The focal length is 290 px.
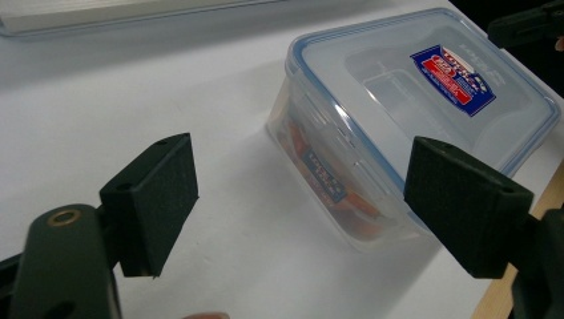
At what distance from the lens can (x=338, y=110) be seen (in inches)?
5.73

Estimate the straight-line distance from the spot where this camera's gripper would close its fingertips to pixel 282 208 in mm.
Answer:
72

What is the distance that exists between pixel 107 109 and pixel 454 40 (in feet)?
0.802

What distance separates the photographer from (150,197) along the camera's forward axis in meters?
0.075

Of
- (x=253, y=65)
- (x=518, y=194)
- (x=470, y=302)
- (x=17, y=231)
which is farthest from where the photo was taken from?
(x=253, y=65)

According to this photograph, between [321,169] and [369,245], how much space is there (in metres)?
0.059

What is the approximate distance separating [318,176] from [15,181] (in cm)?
15.7

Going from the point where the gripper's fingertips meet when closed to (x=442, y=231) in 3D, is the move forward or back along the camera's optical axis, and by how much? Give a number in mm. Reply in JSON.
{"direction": "back", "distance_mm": 22}

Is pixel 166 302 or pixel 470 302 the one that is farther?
pixel 470 302

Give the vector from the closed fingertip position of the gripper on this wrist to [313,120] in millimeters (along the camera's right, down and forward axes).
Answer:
(8, -24, 51)

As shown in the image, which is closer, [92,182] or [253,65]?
[92,182]

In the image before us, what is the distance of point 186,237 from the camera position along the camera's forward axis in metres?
0.151

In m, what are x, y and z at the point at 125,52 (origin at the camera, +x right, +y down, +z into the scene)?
(-0.109, -0.075, 0.199)

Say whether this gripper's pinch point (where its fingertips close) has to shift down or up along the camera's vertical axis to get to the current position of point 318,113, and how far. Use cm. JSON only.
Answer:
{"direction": "up", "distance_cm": 2.7}

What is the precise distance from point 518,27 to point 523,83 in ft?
0.298

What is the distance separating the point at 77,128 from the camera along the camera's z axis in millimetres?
161

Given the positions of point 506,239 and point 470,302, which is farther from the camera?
point 470,302

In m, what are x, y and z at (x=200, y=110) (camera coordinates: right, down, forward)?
(-0.055, -0.033, 0.195)

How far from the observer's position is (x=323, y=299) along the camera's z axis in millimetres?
157

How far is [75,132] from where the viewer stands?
0.523 feet

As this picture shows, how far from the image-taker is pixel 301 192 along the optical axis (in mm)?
188

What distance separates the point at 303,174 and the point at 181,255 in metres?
0.089

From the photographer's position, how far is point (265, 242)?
163 millimetres

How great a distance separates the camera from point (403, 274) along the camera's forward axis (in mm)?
181

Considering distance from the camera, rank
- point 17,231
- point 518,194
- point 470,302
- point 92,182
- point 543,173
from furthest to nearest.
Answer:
point 543,173, point 470,302, point 92,182, point 17,231, point 518,194

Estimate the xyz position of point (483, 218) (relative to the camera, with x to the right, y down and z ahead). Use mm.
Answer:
(53, 15, 75)

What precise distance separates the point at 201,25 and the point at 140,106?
0.099 meters
